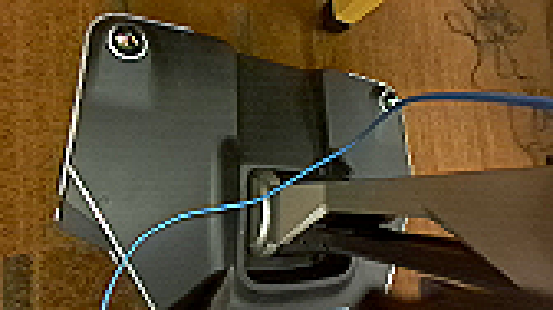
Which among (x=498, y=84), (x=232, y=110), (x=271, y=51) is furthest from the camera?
(x=498, y=84)

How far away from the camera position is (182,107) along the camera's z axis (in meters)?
0.457

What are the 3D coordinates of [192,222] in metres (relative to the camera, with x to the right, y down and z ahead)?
(-0.122, 0.099, 0.437)

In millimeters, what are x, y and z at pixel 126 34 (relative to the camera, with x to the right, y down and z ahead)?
(-215, -173, 430)

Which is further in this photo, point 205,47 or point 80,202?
point 205,47

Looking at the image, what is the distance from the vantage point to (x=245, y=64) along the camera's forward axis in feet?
1.883

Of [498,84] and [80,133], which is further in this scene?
[498,84]

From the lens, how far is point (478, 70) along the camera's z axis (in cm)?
142.3

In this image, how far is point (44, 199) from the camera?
0.596 meters

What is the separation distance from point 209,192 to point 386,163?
0.391 m

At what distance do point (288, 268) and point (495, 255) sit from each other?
1.221 ft

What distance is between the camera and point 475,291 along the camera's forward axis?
5.54 inches

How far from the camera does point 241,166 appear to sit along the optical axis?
0.460 m

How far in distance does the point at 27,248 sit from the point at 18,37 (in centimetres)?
42.4

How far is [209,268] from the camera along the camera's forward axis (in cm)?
43.1

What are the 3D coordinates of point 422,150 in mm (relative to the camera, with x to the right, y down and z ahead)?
(572, -20, 1165)

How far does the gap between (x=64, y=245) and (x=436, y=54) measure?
4.729 ft

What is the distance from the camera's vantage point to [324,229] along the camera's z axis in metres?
0.339

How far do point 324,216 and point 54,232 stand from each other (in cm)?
56.8

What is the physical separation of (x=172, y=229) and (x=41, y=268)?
36.5cm

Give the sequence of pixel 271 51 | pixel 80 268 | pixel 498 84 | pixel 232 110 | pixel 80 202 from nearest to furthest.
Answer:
pixel 80 202 → pixel 232 110 → pixel 80 268 → pixel 271 51 → pixel 498 84

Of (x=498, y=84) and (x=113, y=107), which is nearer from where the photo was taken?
(x=113, y=107)

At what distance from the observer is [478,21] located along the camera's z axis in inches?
58.28
